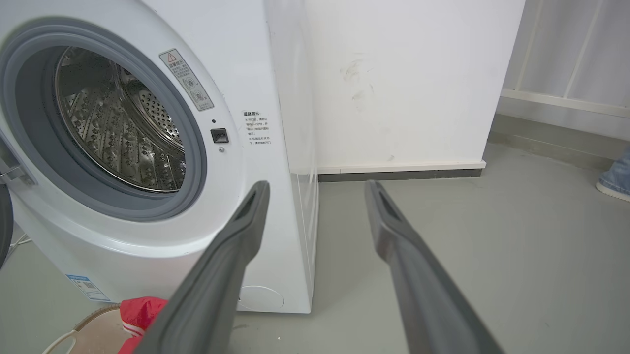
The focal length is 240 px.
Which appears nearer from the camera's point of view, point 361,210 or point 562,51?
point 361,210

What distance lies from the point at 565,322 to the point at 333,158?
31.68 inches

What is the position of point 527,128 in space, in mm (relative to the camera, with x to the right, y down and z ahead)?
(1133, -247, 1260)

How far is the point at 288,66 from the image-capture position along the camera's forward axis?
0.368 metres

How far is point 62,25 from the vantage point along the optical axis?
0.951 ft

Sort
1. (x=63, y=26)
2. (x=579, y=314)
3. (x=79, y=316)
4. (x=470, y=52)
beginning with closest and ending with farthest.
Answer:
(x=63, y=26) < (x=579, y=314) < (x=79, y=316) < (x=470, y=52)

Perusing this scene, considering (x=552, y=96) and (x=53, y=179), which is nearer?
(x=53, y=179)

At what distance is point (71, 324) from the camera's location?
1.951 feet

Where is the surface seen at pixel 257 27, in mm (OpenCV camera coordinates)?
(-61, -160, 263)

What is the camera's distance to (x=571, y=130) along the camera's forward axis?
3.860 feet

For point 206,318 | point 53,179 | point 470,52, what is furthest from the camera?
point 470,52

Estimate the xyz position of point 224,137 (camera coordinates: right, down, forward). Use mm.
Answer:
(-130, -55, 355)

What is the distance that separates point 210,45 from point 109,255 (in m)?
0.501

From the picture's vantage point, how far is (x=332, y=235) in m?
0.810

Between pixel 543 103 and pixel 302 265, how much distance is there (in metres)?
1.562

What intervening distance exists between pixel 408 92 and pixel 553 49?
827 mm

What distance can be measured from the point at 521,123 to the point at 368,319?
55.26 inches

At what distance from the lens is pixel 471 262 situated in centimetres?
66.3

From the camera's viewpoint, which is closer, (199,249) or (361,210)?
(199,249)

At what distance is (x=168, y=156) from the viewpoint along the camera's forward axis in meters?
0.716

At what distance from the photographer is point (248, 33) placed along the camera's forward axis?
0.873 feet

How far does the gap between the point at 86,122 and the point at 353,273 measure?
75.8 centimetres

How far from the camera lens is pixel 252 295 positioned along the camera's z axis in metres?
0.540
